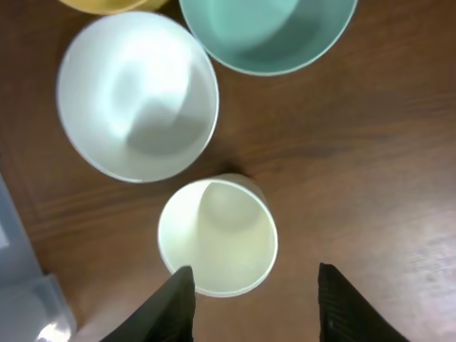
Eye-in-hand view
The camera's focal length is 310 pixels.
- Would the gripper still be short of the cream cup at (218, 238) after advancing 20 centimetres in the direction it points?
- No
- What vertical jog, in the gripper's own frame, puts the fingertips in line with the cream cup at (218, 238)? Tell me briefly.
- The gripper should go 9.0 centimetres down.
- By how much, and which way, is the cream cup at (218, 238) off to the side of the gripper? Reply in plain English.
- 2.6 centimetres to the left to line up with the cream cup at (218, 238).
